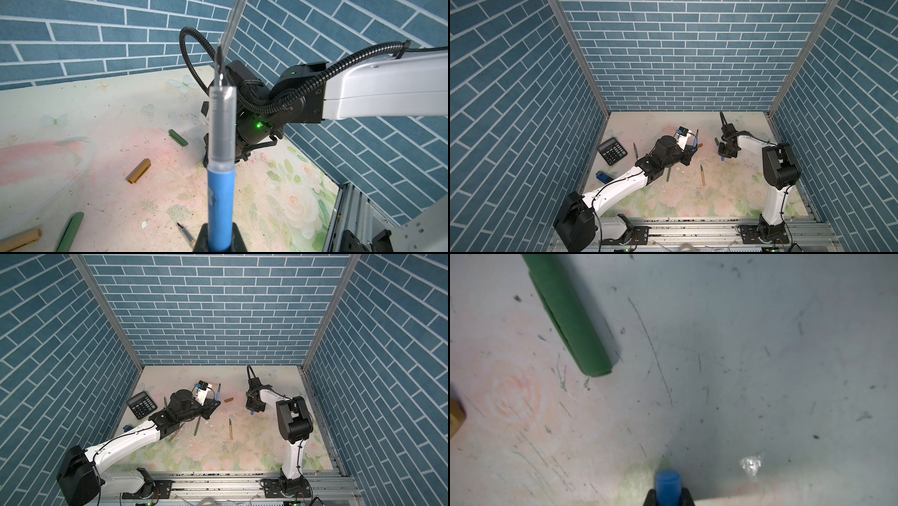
From the gripper's perspective, how far above or below its aim is the blue cap seen at [667, 479], in inches? Reply in plain English.
The up/down offset of the blue cap seen at [667, 479] from the tool axis, in the tool frame, is 0.6 in up.
